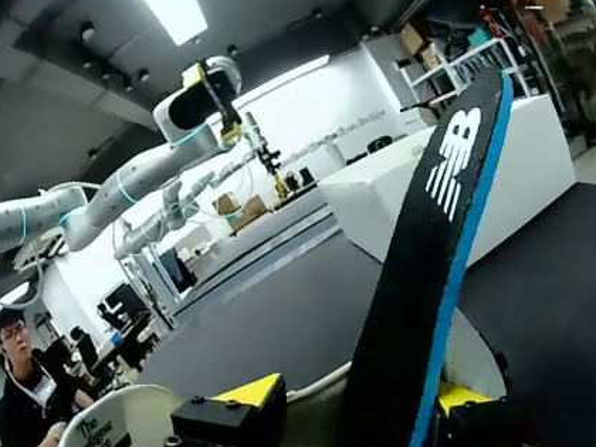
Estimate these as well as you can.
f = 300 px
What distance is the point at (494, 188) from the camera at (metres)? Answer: It's about 0.28 metres away.
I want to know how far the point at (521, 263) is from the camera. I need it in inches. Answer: I'd estimate 10 inches.
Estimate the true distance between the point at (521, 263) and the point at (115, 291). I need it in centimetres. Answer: Somewhere around 551 centimetres.
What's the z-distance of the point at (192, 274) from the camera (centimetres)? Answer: It's about 370 centimetres away.
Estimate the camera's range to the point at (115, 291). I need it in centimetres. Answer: Maybe 442 centimetres.
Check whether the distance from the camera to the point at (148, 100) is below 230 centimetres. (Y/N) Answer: N.
